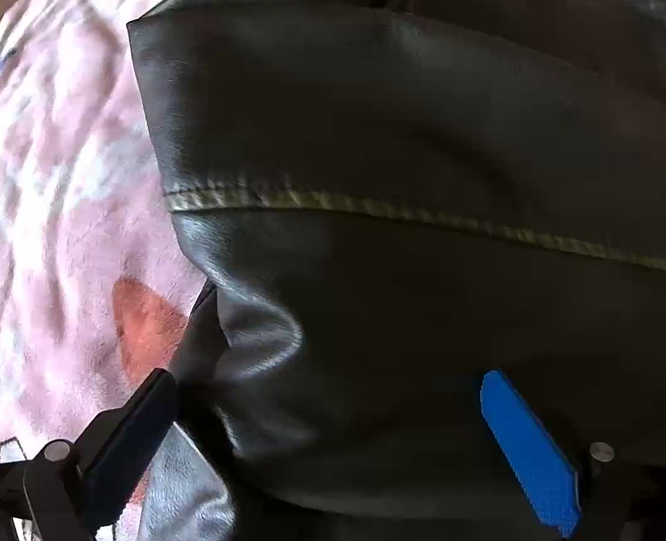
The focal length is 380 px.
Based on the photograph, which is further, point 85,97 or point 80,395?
point 85,97

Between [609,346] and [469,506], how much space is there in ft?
0.262

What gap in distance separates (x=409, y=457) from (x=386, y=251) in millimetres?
63

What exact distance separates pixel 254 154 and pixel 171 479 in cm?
11.0

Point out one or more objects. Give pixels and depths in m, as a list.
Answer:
- black leather jacket (447, 150): 0.116 m
- bed (30, 200): 0.204 m
- pink printed blanket (74, 89): 0.229 m

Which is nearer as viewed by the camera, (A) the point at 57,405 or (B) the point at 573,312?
(B) the point at 573,312

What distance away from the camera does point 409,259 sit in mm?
113

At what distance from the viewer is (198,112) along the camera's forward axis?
4.12 inches

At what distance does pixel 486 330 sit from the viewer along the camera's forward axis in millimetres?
116

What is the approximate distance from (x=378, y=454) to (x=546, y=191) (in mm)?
105

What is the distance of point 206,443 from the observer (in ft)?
0.344

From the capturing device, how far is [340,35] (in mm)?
107

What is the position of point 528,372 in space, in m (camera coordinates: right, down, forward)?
(0.067, 0.035, 0.115)

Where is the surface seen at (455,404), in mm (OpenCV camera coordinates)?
(39, 42, 111)

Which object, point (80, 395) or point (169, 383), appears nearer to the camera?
point (169, 383)

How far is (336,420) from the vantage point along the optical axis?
0.104m

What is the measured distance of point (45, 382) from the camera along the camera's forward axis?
165 millimetres

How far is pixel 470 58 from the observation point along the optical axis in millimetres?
109
